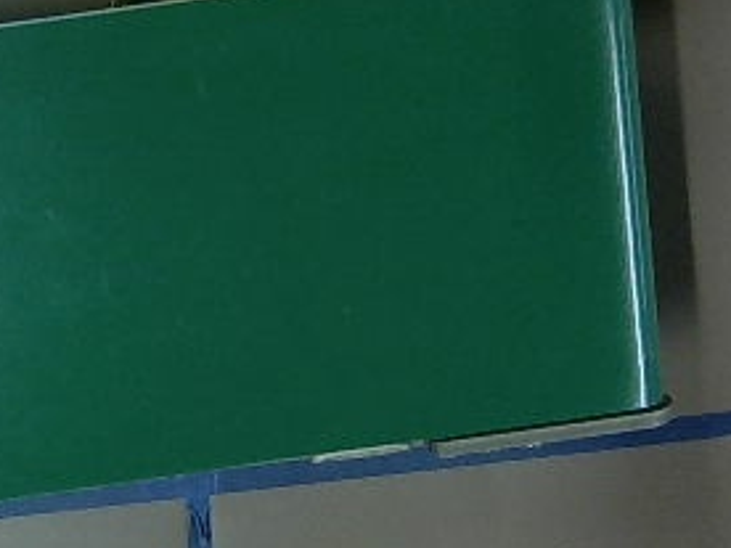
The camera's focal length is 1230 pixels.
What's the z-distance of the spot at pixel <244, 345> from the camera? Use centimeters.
Approximately 39.3 cm.
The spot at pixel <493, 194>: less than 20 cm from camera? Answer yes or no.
no
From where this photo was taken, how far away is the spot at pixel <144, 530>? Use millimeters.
It's roughly 474 mm from the lens.
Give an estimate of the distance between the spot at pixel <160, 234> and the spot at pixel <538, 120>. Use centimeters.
I'd say 12.4 cm.
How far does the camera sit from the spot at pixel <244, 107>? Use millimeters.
380 mm.
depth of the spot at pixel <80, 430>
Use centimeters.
It's about 38.9 cm away.
